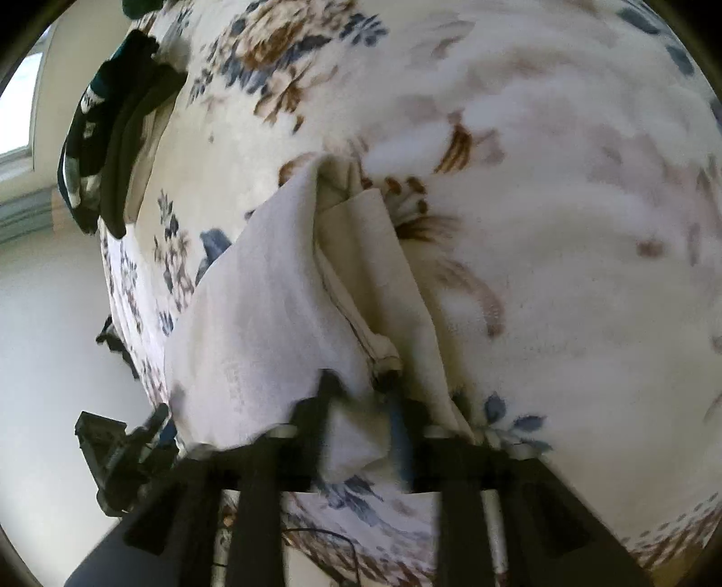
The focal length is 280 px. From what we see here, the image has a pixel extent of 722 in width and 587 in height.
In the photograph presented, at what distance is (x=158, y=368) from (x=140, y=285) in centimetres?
18.3

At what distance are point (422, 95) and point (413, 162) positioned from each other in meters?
0.040

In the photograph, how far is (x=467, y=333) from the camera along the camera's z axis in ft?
0.438

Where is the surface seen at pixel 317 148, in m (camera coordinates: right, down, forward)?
(-0.027, -0.099, 0.157)

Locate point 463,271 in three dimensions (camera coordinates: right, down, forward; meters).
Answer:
(0.051, -0.016, 0.128)

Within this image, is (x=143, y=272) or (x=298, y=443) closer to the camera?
(x=298, y=443)

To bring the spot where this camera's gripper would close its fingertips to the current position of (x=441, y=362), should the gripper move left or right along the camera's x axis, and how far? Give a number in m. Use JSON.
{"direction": "right", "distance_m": 0.039}

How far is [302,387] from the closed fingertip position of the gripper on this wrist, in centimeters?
3.2

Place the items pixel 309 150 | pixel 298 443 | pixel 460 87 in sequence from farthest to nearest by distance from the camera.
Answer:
pixel 309 150
pixel 460 87
pixel 298 443

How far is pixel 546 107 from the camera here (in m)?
0.081

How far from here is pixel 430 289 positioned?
140mm

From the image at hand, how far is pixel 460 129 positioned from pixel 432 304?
91 mm

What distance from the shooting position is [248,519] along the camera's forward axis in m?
0.044

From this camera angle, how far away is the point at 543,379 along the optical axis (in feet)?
0.372

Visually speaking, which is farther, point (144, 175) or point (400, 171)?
point (144, 175)

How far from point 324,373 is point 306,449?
5.1cm

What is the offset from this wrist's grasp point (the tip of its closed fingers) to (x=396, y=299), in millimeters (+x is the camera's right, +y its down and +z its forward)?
(17, -39, 3)

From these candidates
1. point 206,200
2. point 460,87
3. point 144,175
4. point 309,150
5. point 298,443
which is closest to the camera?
point 298,443

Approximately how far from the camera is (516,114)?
0.297 ft

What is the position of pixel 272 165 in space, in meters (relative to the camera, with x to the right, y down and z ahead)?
(-0.064, -0.101, 0.180)

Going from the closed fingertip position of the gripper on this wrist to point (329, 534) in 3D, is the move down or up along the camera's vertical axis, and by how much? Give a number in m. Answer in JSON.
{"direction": "down", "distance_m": 0.265}

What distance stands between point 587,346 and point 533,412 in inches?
1.80

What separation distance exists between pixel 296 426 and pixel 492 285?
0.104m

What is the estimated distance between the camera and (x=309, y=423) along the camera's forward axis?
3.22 inches

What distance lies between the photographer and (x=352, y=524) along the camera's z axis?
0.760ft

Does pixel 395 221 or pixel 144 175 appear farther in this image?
pixel 144 175

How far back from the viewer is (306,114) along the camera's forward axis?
0.155 m
